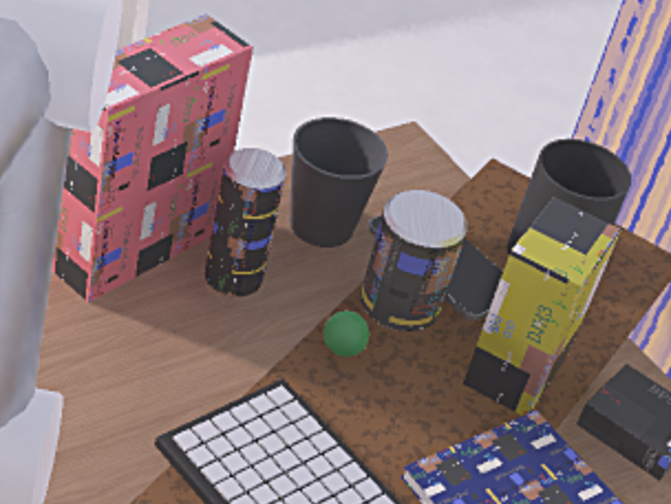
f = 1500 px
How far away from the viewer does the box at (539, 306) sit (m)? 1.22 meters
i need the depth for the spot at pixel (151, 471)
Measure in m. 1.17 meters
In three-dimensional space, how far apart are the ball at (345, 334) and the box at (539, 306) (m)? 0.17 meters
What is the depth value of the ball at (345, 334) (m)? 1.28 meters
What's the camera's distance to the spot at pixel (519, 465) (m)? 1.23 meters
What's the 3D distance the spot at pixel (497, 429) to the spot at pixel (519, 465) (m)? 0.04 meters
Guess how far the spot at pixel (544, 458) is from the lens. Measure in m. 1.24 meters
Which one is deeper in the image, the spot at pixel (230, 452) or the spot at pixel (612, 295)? the spot at pixel (612, 295)
